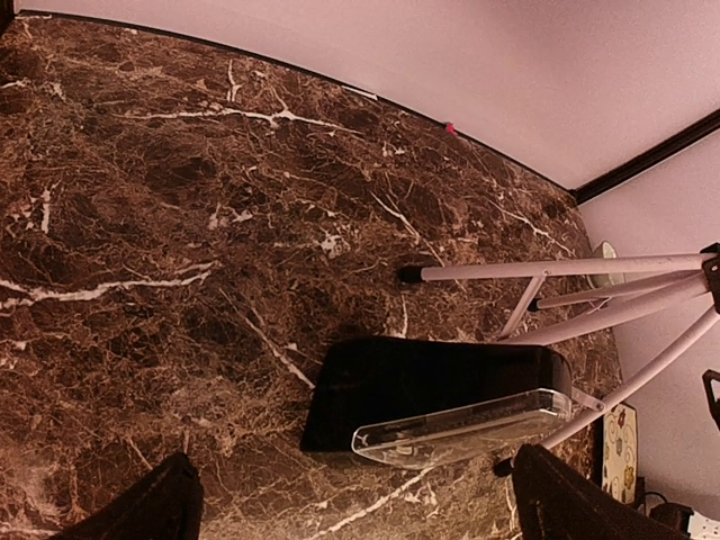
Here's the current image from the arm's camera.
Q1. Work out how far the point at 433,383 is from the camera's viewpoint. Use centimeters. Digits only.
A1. 22.9

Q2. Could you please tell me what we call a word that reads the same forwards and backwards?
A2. A palindrome

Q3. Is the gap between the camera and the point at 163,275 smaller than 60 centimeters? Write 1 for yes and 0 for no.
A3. 1

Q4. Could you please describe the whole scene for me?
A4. A dark brown marbled surface with white veins fills most of the view, with a pale wall behind it. A black object and a clear plastic piece lie on the surface, next to the light-coloured legs of a stand with dark feet. Two dark gripper fingers show at the bottom edge, and a panel with a floral pattern is at the lower right.

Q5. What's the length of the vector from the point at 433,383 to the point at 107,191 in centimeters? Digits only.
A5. 29.3

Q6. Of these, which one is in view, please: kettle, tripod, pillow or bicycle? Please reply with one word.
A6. Tripod

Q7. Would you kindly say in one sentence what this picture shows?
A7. It shows a brown marbled surface holding a black object and a clear plastic piece beside the legs of a stand, seen from above a gripper.

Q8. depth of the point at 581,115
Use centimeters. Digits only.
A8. 59.7

